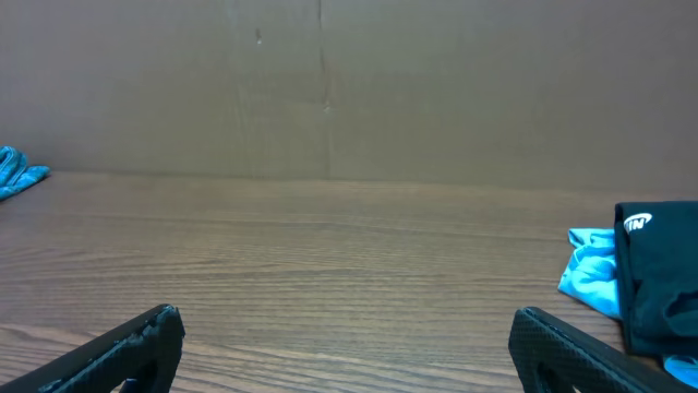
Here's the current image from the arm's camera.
How far are the tips of the gripper jaws from the white logo @ (636, 222)? Roughly is fine. Reply in plain English. -> The fingertips are 39 cm from the white logo @ (636, 222).
